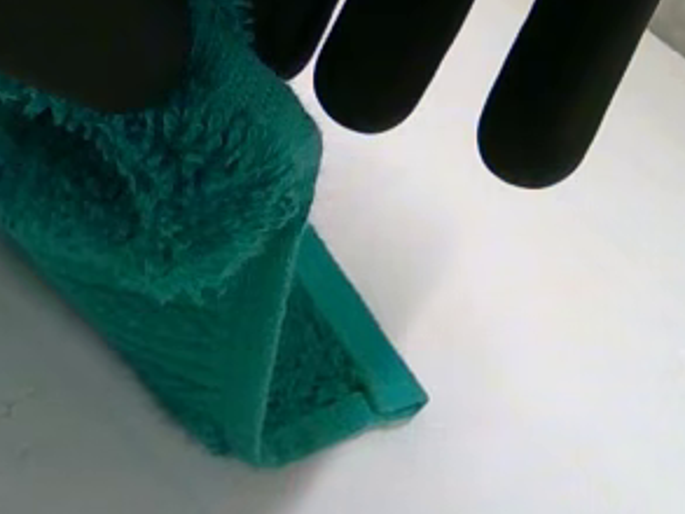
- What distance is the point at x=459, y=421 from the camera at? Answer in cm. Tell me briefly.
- Roughly 22.6 cm.
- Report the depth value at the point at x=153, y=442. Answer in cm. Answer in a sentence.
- Its depth is about 17.1 cm.
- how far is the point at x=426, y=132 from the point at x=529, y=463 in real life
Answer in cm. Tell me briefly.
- Roughly 12.6 cm in a straight line.
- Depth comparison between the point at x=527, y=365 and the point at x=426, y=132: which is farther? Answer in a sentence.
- The point at x=426, y=132 is the more distant one.
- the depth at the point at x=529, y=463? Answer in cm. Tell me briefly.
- Estimated at 23.1 cm.
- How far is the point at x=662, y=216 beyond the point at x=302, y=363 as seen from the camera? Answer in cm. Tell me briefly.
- Roughly 18.6 cm.
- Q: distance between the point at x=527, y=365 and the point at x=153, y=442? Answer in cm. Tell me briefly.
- Straight line: 12.1 cm.
